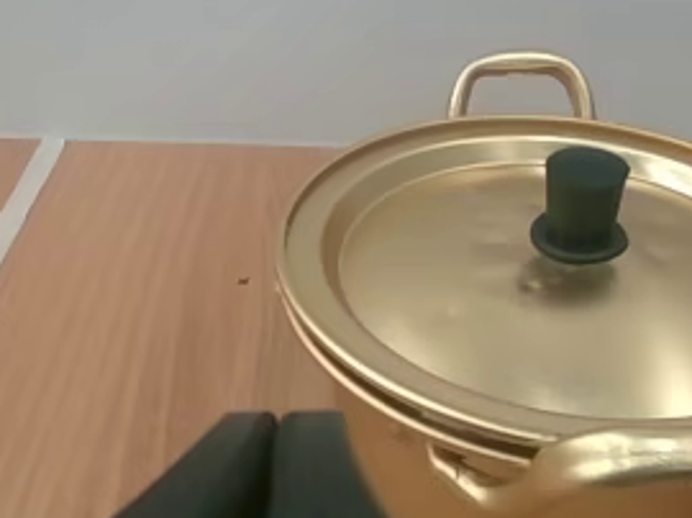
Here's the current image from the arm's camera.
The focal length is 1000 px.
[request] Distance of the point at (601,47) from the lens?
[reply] 45.9 centimetres
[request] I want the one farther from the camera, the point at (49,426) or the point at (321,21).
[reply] the point at (321,21)
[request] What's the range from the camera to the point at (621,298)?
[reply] 26.5 centimetres
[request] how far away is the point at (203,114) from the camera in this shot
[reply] 48.8 centimetres
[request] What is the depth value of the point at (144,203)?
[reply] 44.8 centimetres
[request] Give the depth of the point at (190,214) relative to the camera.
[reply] 44.0 centimetres
